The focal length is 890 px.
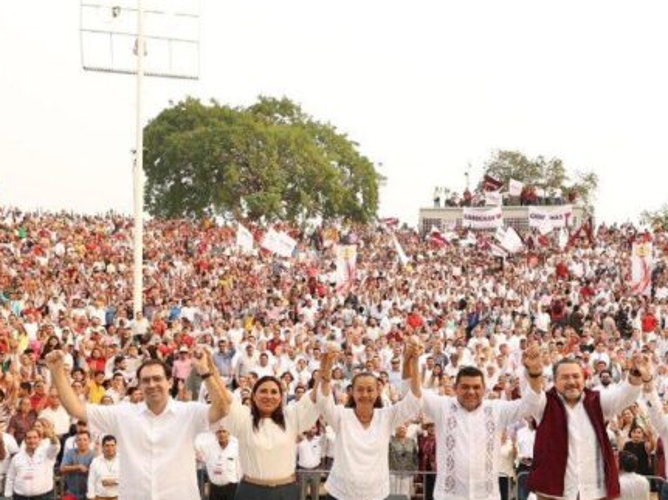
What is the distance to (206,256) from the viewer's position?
30144mm

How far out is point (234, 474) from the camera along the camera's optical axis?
8.21 m

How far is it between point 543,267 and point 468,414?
75.0 ft

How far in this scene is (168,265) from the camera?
2833 centimetres

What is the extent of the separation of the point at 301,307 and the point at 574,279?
800 cm

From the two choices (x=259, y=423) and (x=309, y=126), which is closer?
(x=259, y=423)

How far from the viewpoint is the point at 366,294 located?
23.0m

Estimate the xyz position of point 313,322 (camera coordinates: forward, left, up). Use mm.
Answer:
(20116, 399, -1626)

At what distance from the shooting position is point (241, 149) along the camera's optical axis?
51.7 m

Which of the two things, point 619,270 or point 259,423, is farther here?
point 619,270

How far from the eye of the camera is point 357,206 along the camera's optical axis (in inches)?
2274

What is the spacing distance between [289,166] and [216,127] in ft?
15.1

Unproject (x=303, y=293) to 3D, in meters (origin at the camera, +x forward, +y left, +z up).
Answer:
(23.38, 0.74, -1.13)

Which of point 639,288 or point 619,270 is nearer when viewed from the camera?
point 639,288

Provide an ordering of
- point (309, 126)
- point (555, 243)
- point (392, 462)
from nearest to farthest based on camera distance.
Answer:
1. point (392, 462)
2. point (555, 243)
3. point (309, 126)

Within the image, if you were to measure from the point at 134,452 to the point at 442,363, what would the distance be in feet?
32.2

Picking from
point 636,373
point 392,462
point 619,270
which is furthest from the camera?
point 619,270

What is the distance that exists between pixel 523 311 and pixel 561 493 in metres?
16.8

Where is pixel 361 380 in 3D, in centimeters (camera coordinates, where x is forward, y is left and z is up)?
(518, -17, -75)

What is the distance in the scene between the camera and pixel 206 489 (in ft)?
26.9

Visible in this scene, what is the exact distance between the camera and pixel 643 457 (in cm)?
869

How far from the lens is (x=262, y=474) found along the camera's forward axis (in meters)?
5.13

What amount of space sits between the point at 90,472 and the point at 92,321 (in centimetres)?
1069
